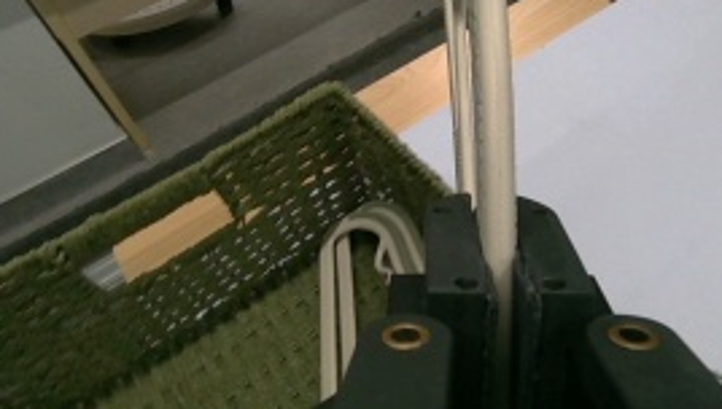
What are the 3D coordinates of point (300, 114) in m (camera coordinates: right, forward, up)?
(-0.034, 0.345, 0.052)

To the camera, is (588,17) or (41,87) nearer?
(588,17)

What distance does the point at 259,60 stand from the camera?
1718mm

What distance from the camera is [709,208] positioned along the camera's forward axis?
372 millimetres

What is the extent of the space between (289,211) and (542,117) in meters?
0.22

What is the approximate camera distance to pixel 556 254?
85 millimetres

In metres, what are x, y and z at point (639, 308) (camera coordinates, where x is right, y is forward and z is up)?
(0.170, 0.338, -0.063)

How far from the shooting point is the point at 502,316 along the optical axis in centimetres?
8.7

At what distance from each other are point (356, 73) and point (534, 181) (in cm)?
122.0

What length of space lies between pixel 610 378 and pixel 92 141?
60.83 inches

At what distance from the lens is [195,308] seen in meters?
0.39

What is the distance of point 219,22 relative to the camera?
1.90 m

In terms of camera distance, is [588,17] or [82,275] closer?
[82,275]

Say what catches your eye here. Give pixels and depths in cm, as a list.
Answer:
- basket [262, 173]: 35.2 cm

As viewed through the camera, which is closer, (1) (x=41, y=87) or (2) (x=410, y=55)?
(1) (x=41, y=87)

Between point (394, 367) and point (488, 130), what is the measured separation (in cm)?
3.9

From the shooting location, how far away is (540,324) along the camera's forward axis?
0.252 feet

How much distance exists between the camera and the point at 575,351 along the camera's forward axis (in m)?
0.07
